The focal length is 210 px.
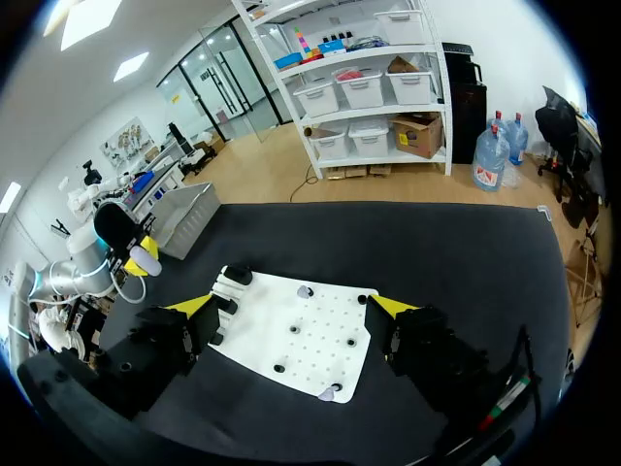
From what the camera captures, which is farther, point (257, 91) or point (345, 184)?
point (257, 91)

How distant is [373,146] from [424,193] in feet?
1.722

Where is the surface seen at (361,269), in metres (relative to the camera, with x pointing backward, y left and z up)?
(-0.293, -0.094, -0.065)

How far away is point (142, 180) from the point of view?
5.106 feet

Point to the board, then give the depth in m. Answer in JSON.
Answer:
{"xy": [290, 334], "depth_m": 0.257}

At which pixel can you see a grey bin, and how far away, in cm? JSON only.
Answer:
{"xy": [184, 216], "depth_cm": 47.2}

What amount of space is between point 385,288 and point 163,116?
5104mm

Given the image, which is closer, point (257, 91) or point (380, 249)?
point (380, 249)

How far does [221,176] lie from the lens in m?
2.801

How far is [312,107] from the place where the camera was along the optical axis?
1.307 metres

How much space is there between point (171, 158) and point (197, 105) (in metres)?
1.330

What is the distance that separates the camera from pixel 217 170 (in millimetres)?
3033

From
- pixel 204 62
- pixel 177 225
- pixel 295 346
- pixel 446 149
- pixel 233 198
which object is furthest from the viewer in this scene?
pixel 204 62

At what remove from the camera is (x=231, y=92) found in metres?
3.140

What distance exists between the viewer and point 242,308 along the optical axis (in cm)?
31.4

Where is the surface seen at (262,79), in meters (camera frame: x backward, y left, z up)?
(-2.836, 0.619, 2.533)

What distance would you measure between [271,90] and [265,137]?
901 mm

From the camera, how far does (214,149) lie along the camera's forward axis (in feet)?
11.748

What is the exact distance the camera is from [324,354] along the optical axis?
0.726 feet
